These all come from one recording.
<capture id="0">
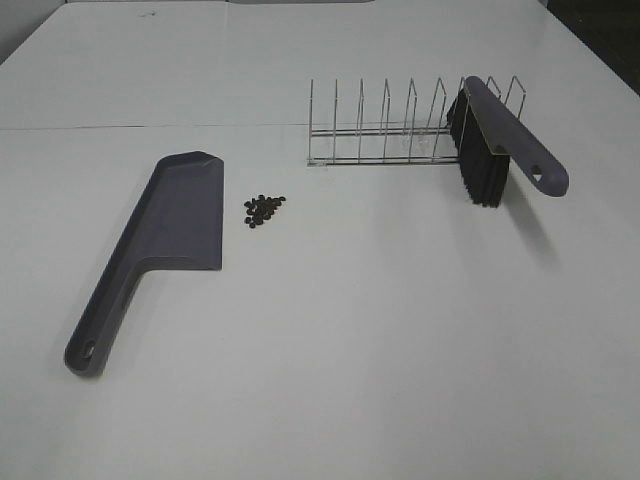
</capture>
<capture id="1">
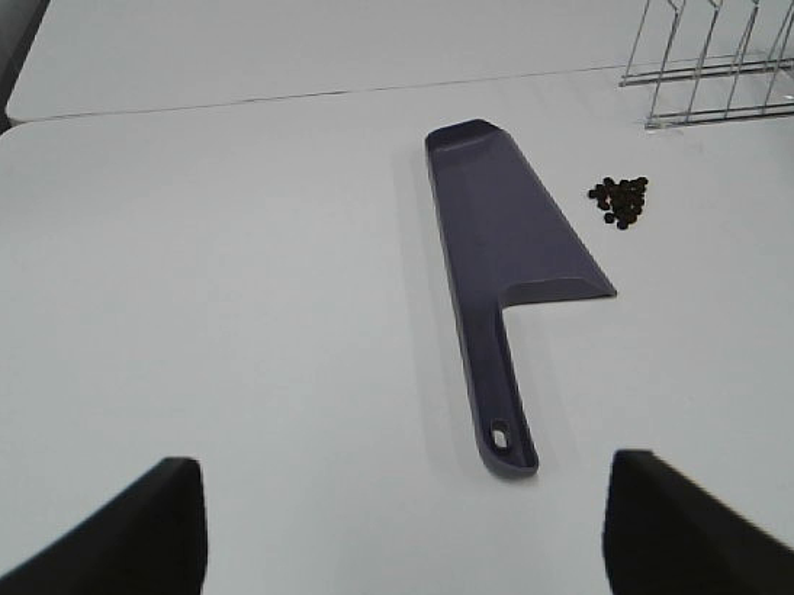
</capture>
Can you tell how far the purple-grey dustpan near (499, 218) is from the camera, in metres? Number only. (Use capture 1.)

0.551

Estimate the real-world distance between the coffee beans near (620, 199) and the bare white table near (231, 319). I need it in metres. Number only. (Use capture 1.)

0.313

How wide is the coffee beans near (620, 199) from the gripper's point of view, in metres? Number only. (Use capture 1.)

0.036

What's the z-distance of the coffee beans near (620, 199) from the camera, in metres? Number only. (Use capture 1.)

0.566

